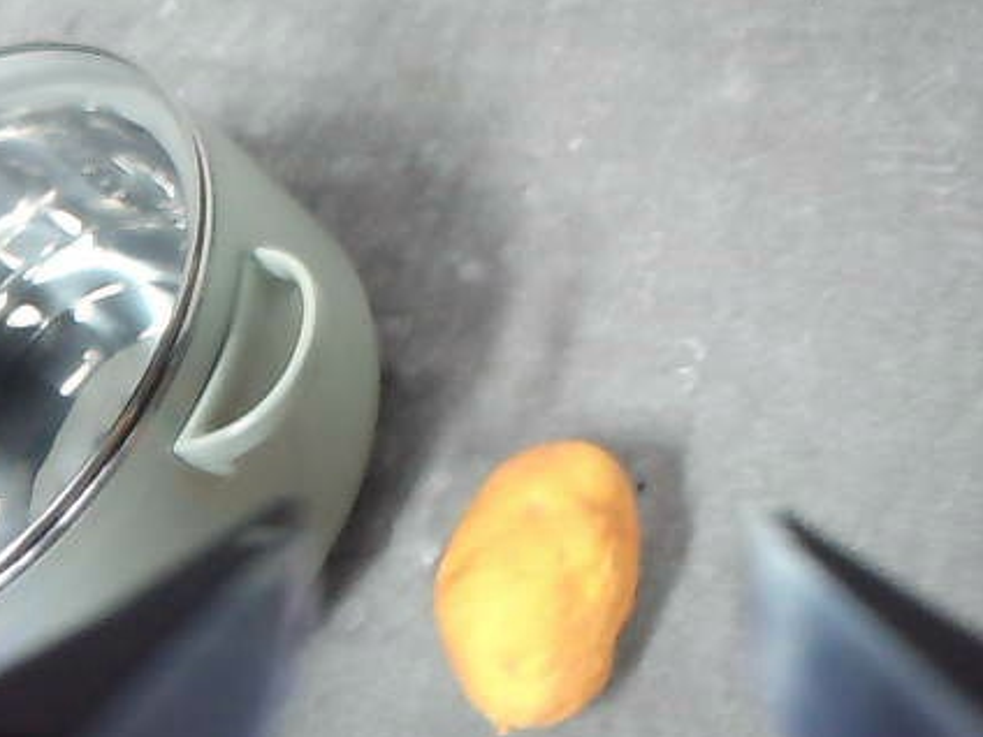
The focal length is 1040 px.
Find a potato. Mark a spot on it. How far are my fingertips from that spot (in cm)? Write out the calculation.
Where the fingertips would meet: at (525, 523), depth ~ 13.4 cm
Potato: at (541, 580), depth ~ 32.6 cm
Forward = object depth - fingertip depth = 32.6 - 13.4 = 19.2 cm
Right of the fingertips ~ 0.5 cm
Down from the fingertips ~ 5.5 cm
Total distance = sqrt(forward**2 + right**2 + down**2) = sqrt(19.2**2 + 0.5**2 + 5.5**2) = 20.0 cm
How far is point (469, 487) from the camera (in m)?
0.41
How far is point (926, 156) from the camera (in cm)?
40.6
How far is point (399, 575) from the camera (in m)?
0.41
